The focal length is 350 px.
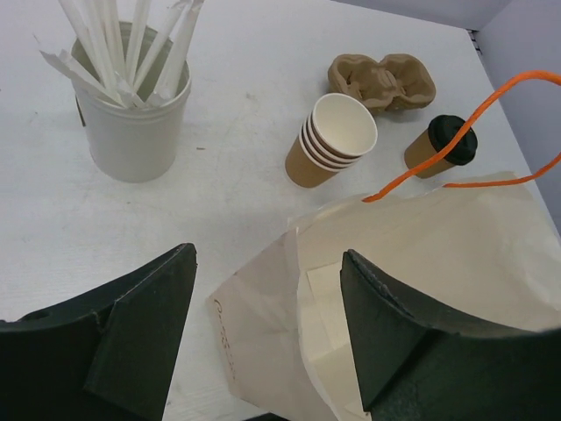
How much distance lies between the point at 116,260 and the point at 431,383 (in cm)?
39.8

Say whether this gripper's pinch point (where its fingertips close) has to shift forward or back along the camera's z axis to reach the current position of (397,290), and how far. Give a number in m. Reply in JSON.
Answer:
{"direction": "back", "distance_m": 0.054}

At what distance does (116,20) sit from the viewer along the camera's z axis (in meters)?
0.320

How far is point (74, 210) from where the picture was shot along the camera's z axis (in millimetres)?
398

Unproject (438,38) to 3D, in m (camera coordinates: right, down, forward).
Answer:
(0.373, -0.410, 0.794)

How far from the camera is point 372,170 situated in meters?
0.580

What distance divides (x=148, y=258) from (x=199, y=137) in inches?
7.27

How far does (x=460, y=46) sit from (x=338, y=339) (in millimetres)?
763

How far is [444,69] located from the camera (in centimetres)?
75.8

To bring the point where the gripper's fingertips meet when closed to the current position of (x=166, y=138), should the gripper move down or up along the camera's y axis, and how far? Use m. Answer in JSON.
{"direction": "up", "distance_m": 0.100}

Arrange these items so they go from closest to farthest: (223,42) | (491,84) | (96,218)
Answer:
(96,218)
(223,42)
(491,84)

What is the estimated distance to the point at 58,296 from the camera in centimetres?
36.3

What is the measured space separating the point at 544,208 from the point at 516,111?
0.247 meters

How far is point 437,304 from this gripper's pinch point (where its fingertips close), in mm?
78

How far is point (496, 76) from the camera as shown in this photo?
85.1cm

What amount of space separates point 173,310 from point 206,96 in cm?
45.4

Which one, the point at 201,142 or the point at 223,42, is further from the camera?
the point at 223,42

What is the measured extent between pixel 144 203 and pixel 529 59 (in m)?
0.892

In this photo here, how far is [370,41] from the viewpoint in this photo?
2.294 ft

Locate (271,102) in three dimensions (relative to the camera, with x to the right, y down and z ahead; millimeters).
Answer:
(-12, -181, 555)

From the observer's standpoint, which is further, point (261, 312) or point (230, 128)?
point (230, 128)

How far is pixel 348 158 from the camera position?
1.341 feet

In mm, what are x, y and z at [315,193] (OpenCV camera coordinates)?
(55, -32, 522)

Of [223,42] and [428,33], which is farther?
[428,33]

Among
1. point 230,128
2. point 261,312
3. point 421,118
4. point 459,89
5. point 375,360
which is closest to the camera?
point 375,360

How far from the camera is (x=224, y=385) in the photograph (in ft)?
1.273

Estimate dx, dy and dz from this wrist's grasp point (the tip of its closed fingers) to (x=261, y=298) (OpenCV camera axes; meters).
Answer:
(-0.007, 0.044, 0.102)
